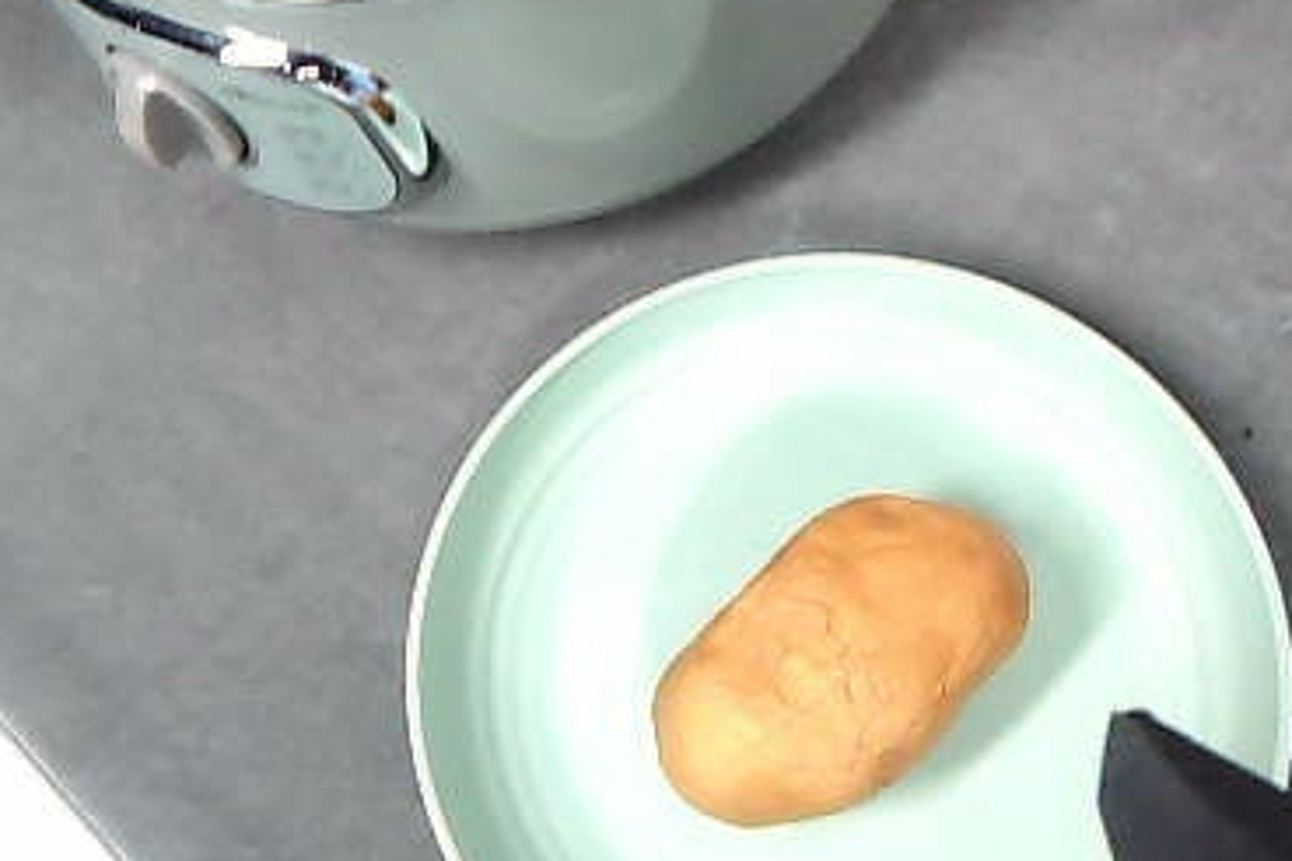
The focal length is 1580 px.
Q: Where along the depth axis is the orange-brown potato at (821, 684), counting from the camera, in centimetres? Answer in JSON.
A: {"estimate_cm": 33.3}
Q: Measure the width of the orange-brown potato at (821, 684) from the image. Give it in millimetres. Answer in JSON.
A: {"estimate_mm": 51}
